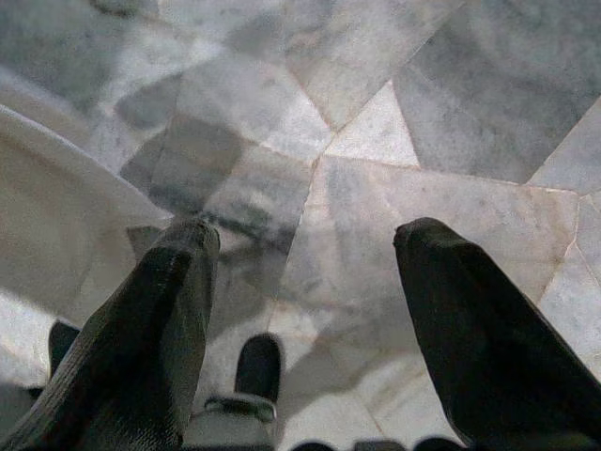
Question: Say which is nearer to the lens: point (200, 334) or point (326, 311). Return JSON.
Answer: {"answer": "point (200, 334)"}

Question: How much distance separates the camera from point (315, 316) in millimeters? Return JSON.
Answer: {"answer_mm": 639}

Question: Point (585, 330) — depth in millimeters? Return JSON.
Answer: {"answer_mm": 654}

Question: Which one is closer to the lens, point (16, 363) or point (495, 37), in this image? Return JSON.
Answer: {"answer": "point (16, 363)"}

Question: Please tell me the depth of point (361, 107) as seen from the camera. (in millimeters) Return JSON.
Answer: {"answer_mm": 693}

